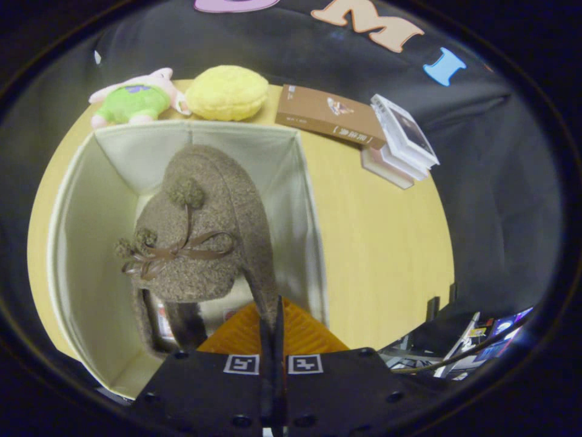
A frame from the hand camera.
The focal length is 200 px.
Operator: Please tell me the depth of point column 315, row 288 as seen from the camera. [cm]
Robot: 13.1 cm
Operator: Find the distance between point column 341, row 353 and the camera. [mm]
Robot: 64 mm
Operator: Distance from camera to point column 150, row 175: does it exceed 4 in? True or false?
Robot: true
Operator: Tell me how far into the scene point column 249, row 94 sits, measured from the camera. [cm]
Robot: 29.2 cm
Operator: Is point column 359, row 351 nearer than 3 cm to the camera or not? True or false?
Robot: false
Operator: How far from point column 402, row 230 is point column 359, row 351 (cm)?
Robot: 44.6 cm
